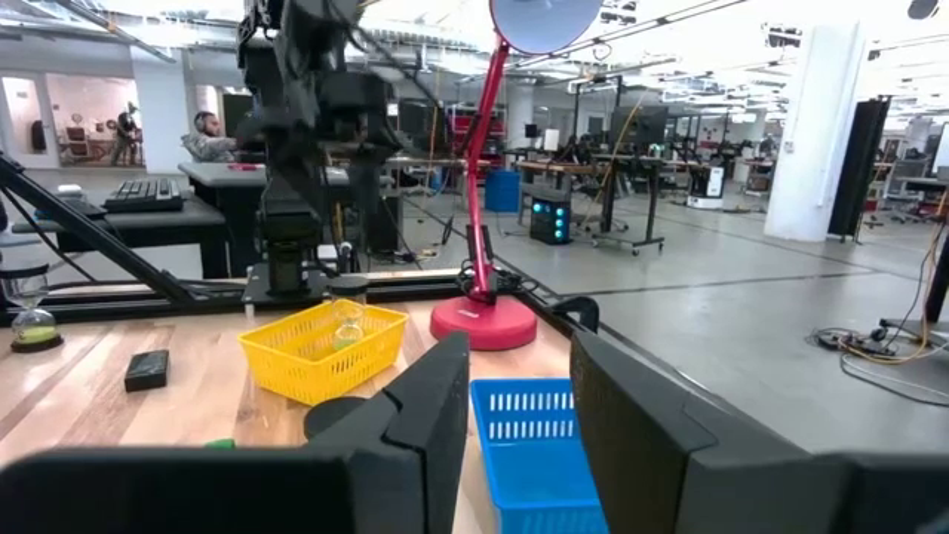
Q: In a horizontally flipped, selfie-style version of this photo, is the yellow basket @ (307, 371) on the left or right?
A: Right
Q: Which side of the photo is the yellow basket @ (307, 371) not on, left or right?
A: Right
